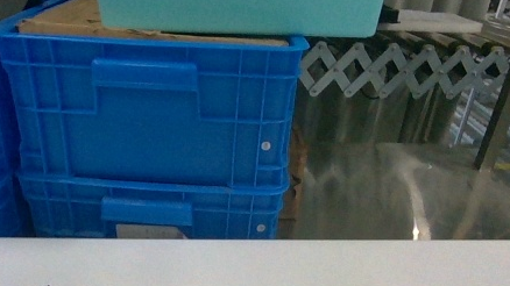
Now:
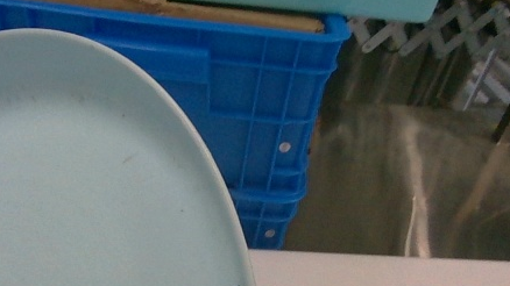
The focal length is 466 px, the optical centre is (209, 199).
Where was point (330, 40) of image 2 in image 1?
[292, 49]
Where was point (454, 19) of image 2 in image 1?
[425, 62]
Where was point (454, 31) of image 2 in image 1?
[427, 74]
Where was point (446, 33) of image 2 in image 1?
[420, 76]
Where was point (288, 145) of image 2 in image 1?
[268, 144]
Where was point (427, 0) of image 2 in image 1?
[371, 19]
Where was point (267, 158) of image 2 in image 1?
[251, 157]
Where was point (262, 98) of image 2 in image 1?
[243, 103]
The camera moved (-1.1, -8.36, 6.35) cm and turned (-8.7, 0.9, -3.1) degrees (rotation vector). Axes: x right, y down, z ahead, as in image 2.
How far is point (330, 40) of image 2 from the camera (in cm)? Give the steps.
Same point in image 1: (292, 49)
Lens distortion: small
Without the rotation = (292, 49) rotated by (8.7, -0.9, 3.1) degrees = (300, -28)
Shift in y = -28 - 40 = -68 px
Pixels from centre = -28 - 199 = -227 px
Depth = (focal length * move down - pixels from centre * move ahead) / shift = (466 * (-8.36) - (-227) * 6.35) / (-68) = (-3895.76 - (-1441.45)) / (-68) = -2454.31 / (-68) = 36.1 cm
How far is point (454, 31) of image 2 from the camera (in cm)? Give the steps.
Same point in image 1: (427, 74)
Lens distortion: small
Without the rotation = (427, 74) rotated by (8.7, -0.9, 3.1) degrees = (438, 8)
Shift in y = 8 - 31 = -23 px
Pixels from centre = 8 - 199 = -191 px
Depth = (focal length * move down - pixels from centre * move ahead) / shift = (466 * (-8.36) - (-191) * 6.35) / (-23) = (-3895.76 - (-1212.85)) / (-23) = -2682.91 / (-23) = 116.6 cm
